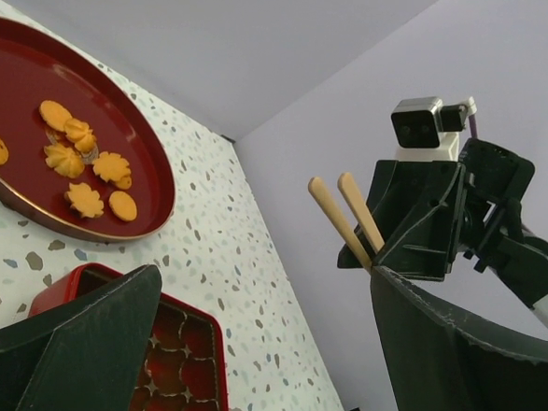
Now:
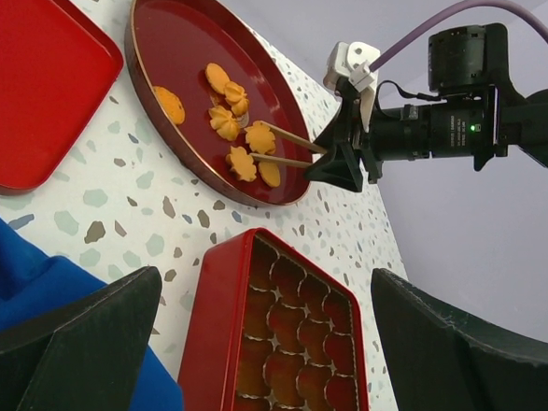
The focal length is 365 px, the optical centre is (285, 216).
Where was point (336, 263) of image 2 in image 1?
[209, 290]
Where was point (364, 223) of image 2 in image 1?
[243, 247]
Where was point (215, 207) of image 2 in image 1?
[51, 248]
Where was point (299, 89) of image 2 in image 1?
[165, 122]
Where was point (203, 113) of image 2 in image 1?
[38, 151]
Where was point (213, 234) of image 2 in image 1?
[47, 276]
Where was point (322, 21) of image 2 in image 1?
[181, 58]
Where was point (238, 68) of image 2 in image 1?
[86, 105]
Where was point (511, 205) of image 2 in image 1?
hidden
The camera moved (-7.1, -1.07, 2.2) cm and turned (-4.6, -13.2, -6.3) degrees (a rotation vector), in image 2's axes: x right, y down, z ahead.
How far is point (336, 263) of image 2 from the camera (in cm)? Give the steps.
In image 1: (209, 290)
Lens distortion: small
Corrected for the turn = (209, 290) rotated by (4.6, 13.2, 6.3) degrees = (289, 255)
Shift in x = 289 - 336 = -47 px
Pixels from centre = 289 - 285 = 4 px
Depth = (focal length * move right - pixels from centre * move ahead) / shift = (365 * (-7.1) - 4 * 2.2) / (-47) = (-2591.5 - 8.8) / (-47) = -2600.3 / (-47) = 55.3 cm
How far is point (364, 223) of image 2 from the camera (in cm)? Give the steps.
In image 1: (243, 247)
Lens distortion: small
Corrected for the turn = (243, 247) rotated by (4.6, 13.2, 6.3) degrees = (326, 217)
Shift in x = 326 - 364 = -38 px
Pixels from centre = 326 - 285 = 41 px
Depth = (focal length * move right - pixels from centre * move ahead) / shift = (365 * (-7.1) - 41 * 2.2) / (-38) = (-2591.5 - 90.2) / (-38) = -2681.7 / (-38) = 70.6 cm
